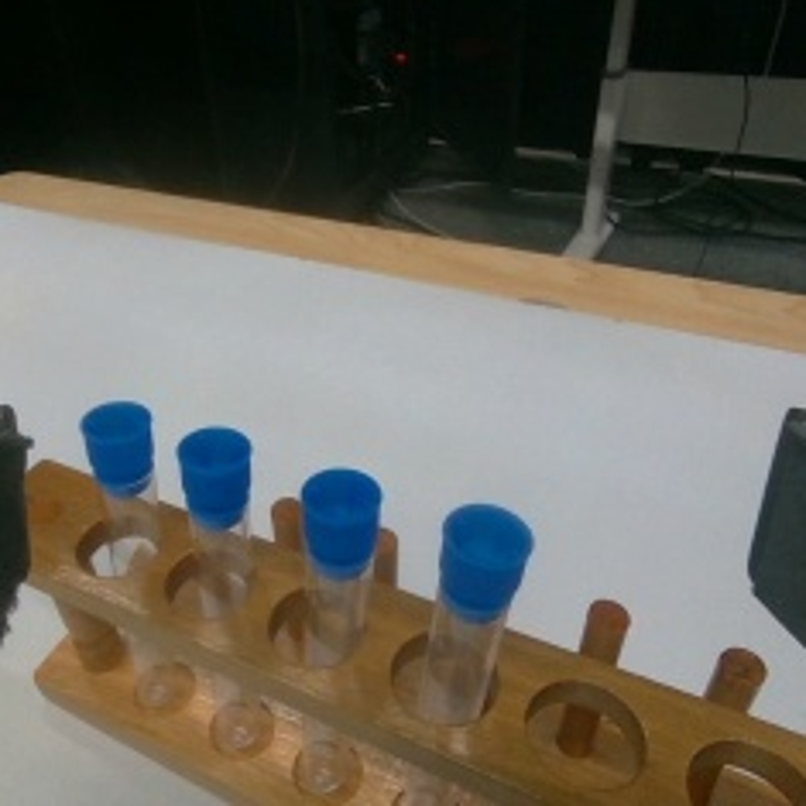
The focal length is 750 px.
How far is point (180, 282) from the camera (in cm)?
48.1
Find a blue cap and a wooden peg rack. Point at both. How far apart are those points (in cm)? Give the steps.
Blue cap: pixel (341, 492), depth: about 15.2 cm
Wooden peg rack: pixel (684, 749), depth: about 14.0 cm
Offset in the image plane: about 8.0 cm
Depth offset = 15.2 - 14.0 = 1.2 cm
Straight-line distance = sqrt(offset in the image plane^2 + depth offset^2) = sqrt(8.0^2 + 1.2^2) = 8.1 cm
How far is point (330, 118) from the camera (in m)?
1.637
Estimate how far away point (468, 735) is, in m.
0.146
